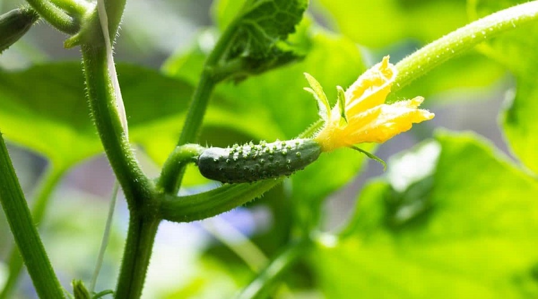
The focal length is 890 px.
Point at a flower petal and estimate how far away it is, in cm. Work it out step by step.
Position in the image: (387, 122)
Endpoints: (344, 137), (427, 110)
Span in the image = √((427 − 344)² + (137 − 110)²) = 87 px
Real span ≈ 2.7 cm
Depth = focal length × real span / span in the image = 890 × 2.7 / 87 = 27.6 cm
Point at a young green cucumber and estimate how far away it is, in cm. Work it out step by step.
Position in the image: (257, 160)
Endpoints: (199, 167), (320, 152)
Span in the image = √((320 − 199)² + (167 − 152)²) = 122 px
Real span ≈ 3.8 cm
Depth = focal length × real span / span in the image = 890 × 3.8 / 122 = 27.7 cm
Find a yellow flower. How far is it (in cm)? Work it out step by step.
Position in the image: (366, 110)
Endpoints: (324, 119), (422, 98)
Span in the image = √((422 − 324)² + (119 − 98)²) = 100 px
Real span ≈ 3.2 cm
Depth = focal length × real span / span in the image = 890 × 3.2 / 100 = 28.5 cm
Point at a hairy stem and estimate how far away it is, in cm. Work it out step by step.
Position in the image: (201, 101)
Endpoints: (170, 192), (232, 22)
Span in the image = √((232 − 170)² + (192 − 22)²) = 181 px
Real span ≈ 7.1 cm
Depth = focal length × real span / span in the image = 890 × 7.1 / 181 = 34.9 cm
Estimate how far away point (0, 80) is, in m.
0.450
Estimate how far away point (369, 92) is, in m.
0.280
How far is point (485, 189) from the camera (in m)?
0.507
